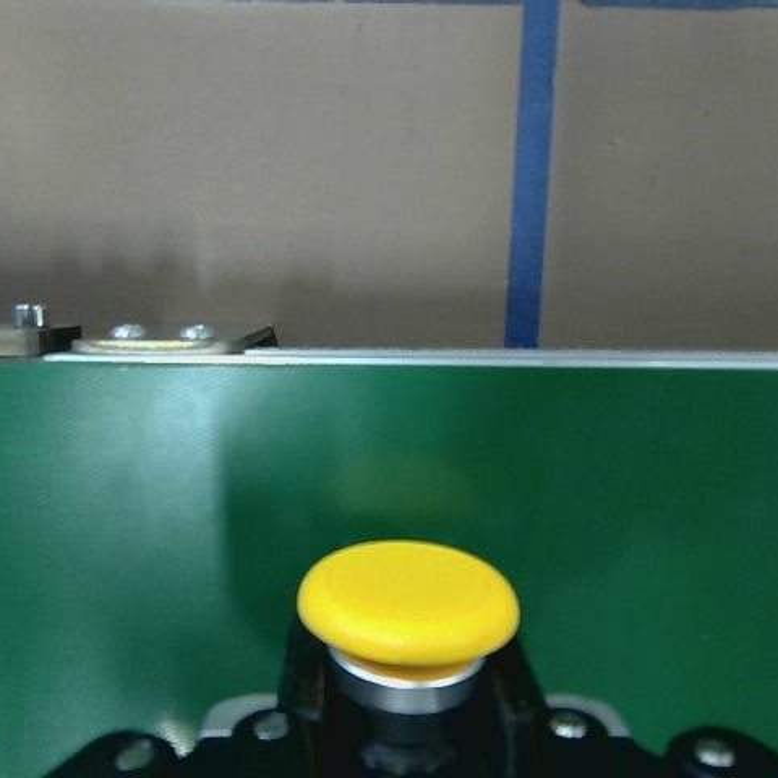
The yellow button less wide than 59 millimeters?
[a] Yes
[b] No
Answer:
a
I want to know how far the yellow button is from the camera.
[a] 127 millimeters
[b] 186 millimeters
[c] 271 millimeters
[d] 395 millimeters
Answer:
a
